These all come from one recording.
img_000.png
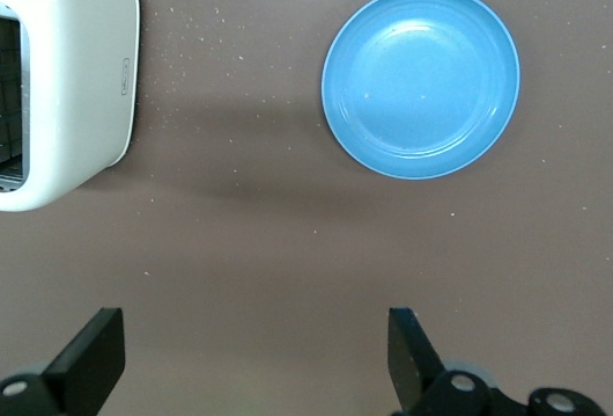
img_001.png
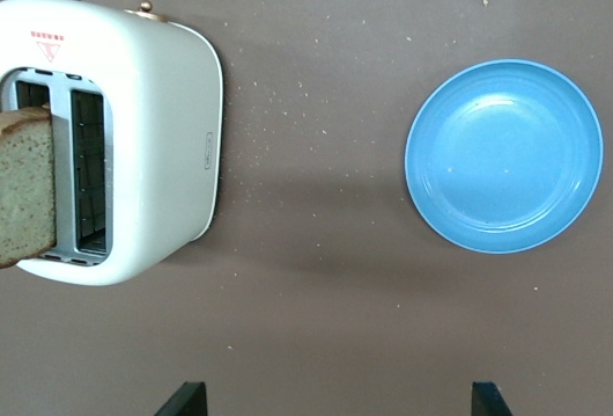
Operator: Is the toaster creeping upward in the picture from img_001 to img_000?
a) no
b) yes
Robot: b
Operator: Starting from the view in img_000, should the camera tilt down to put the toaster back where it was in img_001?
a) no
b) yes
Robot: a
